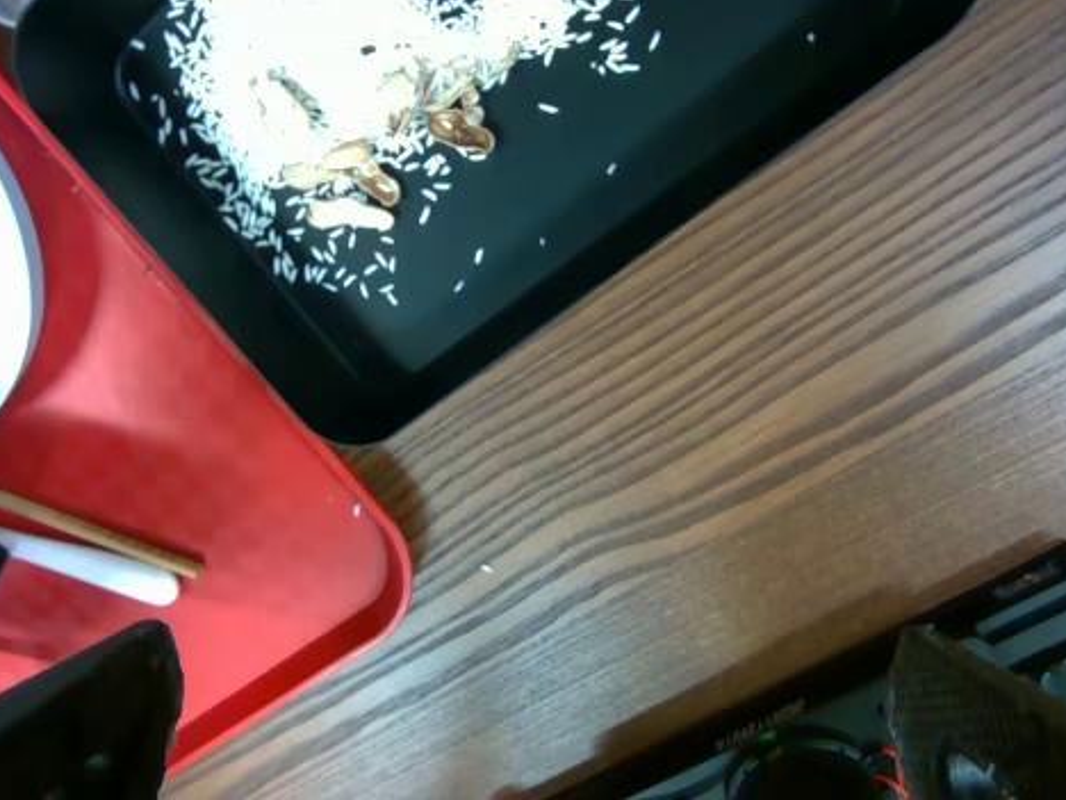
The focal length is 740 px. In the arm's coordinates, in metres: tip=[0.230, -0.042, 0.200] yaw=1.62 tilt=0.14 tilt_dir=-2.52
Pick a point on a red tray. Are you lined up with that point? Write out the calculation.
Red tray: at (142, 436)
Spot straight below the gripper: (575, 312)
Offset right in the picture ≈ -0.195 m
Offset up in the picture ≈ -0.061 m
Picture right, in the arm's axes = (cos(yaw), sin(yaw)) = (cos(1.62), sin(1.62)) = (-0.049, 0.999)
Picture up, in the arm's axes = (-sin(yaw), cos(yaw)) = (-0.999, -0.049)
Move = offset right × picture right + offset up × picture up = -0.195 × (-0.049, 0.999) + (-0.061) × (-0.999, -0.049) = (0.070, -0.192) m
Target = tip + move = (0.230, -0.042) + (0.070, -0.192) = (0.300, -0.234) m
Length of the move = √(0.070² + (-0.192)²) = 0.204 m
Lined up (within 0.02 m)? 0.204 ≥ 0.02, so no
